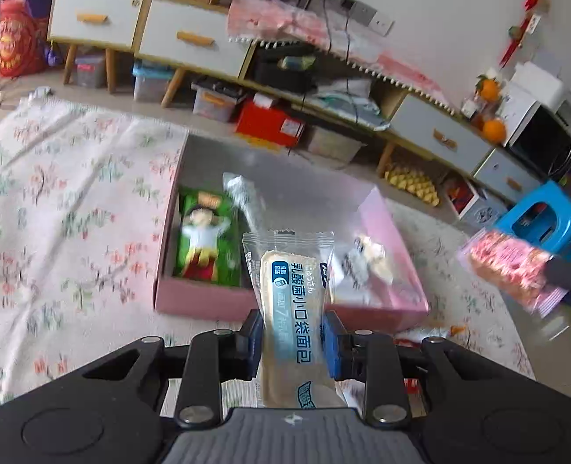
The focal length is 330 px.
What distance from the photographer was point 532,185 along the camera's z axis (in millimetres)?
979

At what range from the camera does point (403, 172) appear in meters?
1.07

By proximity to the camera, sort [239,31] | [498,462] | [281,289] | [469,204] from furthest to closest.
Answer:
[469,204], [239,31], [281,289], [498,462]

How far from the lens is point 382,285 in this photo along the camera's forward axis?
247 mm

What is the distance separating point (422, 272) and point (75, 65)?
3.406 feet

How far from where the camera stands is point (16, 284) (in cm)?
15.0

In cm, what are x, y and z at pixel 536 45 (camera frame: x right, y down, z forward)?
(91.2, -69.8, 78.9)

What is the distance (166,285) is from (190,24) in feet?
2.50

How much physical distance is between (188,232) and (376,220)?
19.6 centimetres

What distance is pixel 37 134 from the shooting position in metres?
0.24

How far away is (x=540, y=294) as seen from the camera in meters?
0.14

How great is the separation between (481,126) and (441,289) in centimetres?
83.9

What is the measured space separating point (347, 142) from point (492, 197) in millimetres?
595

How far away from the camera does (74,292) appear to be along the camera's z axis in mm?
168

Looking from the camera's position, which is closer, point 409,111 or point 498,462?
point 498,462

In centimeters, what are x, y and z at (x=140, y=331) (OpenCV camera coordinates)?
(-8.4, 5.7, 17.1)

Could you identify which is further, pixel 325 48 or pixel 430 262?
pixel 325 48

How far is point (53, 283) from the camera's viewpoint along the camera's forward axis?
6.47 inches

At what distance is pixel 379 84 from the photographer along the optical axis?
0.88 meters

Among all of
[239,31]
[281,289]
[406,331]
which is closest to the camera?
[281,289]

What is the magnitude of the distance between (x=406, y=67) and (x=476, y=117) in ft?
0.96

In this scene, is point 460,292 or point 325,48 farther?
point 325,48

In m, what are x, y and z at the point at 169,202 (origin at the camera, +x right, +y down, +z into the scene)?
(-0.074, -0.019, 0.200)
